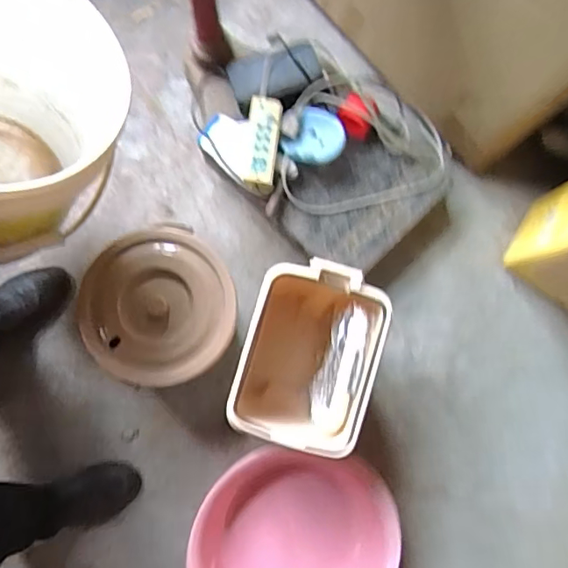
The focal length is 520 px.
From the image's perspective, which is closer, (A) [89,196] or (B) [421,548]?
(A) [89,196]

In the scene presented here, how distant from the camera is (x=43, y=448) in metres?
1.04

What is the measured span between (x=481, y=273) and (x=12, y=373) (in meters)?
0.97

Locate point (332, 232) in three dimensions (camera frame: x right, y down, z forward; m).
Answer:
(0.092, -0.097, 0.986)

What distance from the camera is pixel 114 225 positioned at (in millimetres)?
1078

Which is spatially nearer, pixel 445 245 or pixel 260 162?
pixel 260 162

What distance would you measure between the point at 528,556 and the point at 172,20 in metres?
1.29

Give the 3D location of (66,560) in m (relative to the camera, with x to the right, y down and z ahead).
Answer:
(-0.420, 0.534, 1.000)

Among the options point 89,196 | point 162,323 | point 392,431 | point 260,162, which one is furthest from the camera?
point 392,431

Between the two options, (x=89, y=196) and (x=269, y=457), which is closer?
(x=89, y=196)

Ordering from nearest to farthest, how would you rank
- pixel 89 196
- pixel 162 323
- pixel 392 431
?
pixel 89 196
pixel 162 323
pixel 392 431

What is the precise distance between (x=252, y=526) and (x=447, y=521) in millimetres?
391

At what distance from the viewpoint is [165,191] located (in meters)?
1.08

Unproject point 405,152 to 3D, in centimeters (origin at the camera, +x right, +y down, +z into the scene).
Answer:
(23.0, -24.8, 98.1)

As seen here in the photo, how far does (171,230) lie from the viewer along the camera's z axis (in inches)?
33.79

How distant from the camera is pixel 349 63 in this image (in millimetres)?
1026

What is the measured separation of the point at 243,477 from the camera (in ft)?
3.35

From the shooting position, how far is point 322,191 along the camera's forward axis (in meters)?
0.98

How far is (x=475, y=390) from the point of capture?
1.07 metres

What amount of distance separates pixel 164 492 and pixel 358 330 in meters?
0.55

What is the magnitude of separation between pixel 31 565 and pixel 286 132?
3.124ft

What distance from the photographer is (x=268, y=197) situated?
3.195ft

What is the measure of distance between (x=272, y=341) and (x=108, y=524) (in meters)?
0.48
